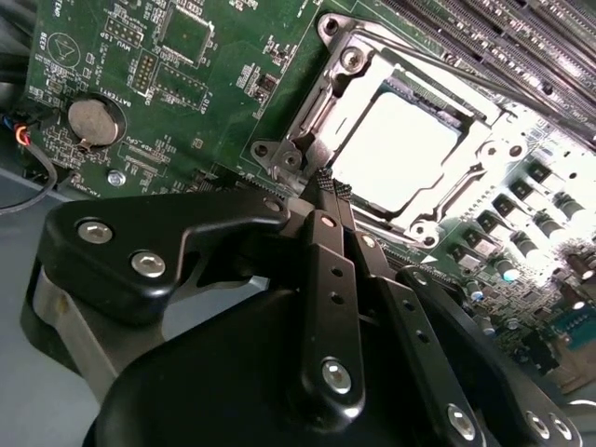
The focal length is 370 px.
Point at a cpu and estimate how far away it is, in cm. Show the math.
Location: (395, 148)
Endpoints: (368, 199), (423, 111)
Size in pixels = √((423 - 368)² + (199 - 111)²) = 104 px
Real size ≈ 4.3 cm
Distance from the camera = focal length × real size / size in pixels = 370 × 4.3 / 104 = 15.3 cm
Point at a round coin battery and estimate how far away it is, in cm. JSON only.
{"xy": [92, 121], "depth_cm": 15.0}
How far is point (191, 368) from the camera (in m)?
0.061
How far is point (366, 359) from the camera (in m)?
0.079
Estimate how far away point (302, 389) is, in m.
0.060
